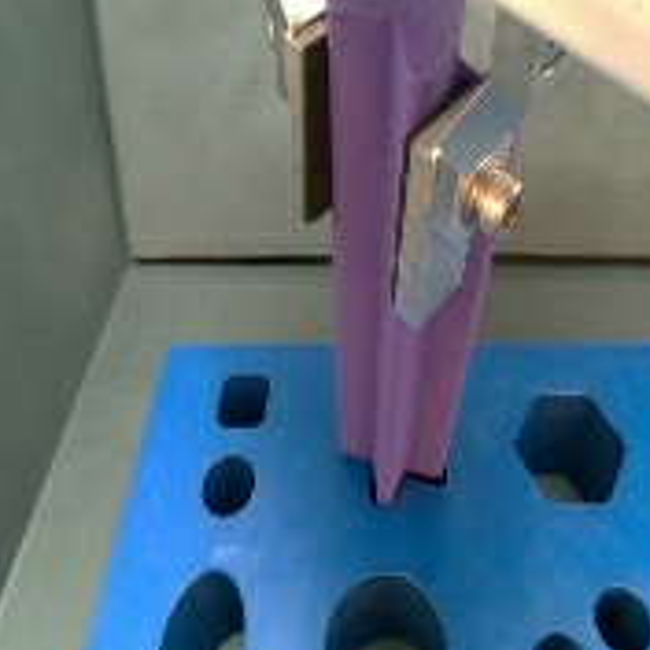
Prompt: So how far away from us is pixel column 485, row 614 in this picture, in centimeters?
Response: 19.8cm

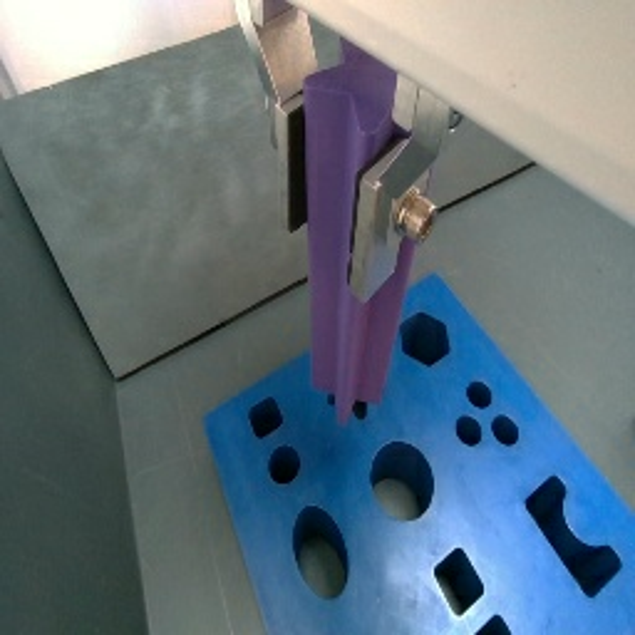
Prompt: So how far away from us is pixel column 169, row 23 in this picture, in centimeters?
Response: 69.4cm

